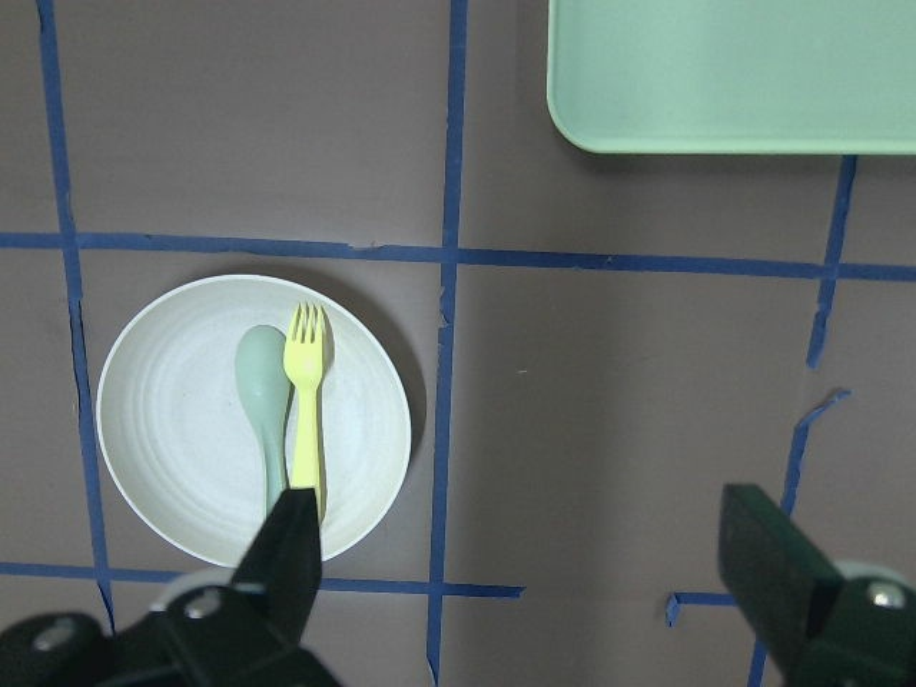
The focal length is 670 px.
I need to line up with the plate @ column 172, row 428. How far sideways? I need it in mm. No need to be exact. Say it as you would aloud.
left two hundred fourteen millimetres
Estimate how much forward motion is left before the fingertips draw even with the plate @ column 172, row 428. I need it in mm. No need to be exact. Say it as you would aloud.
two hundred sixty-eight millimetres
